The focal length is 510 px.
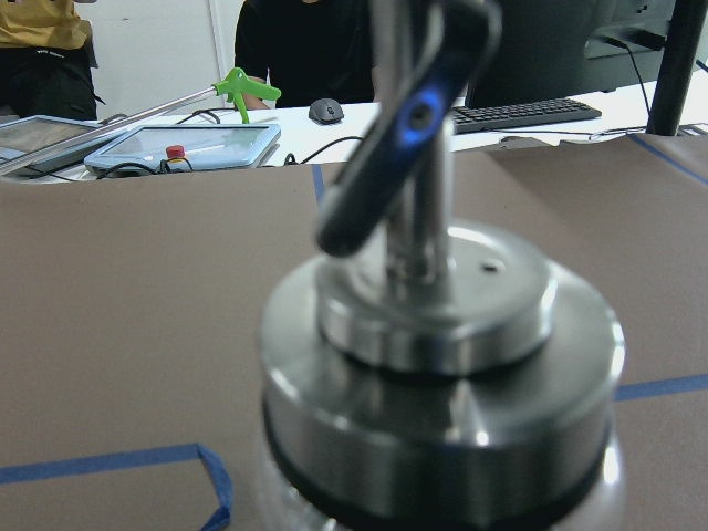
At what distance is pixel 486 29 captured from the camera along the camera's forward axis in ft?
0.36

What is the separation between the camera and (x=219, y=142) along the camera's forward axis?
0.92 metres

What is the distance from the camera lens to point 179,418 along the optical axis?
0.907 feet

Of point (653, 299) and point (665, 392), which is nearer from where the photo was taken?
point (665, 392)

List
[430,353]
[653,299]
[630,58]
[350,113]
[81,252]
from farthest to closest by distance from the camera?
[350,113] > [630,58] > [81,252] > [653,299] > [430,353]

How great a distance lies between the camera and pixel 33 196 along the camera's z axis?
0.55 metres

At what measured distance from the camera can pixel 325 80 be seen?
4.815 ft

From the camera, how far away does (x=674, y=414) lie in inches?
10.64

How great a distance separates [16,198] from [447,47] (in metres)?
0.57

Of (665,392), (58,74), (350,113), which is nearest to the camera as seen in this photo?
(665,392)

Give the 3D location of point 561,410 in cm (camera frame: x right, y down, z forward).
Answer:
(5.2, 3.7, 12.9)

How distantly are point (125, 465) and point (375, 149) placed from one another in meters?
0.22

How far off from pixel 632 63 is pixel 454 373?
0.81 m

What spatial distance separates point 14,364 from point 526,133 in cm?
95.5

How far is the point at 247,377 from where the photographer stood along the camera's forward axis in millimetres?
302

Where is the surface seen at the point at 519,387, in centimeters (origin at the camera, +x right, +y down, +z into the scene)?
(4.2, 3.2, 13.1)

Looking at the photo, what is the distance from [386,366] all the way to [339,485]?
33 mm

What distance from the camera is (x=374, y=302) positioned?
135 millimetres

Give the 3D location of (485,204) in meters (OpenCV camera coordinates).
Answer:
(0.127, -0.058, 0.500)

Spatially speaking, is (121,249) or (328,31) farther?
(328,31)

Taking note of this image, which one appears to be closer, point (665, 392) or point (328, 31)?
point (665, 392)

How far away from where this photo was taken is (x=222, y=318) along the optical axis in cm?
35.3

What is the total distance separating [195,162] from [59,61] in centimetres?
87.0
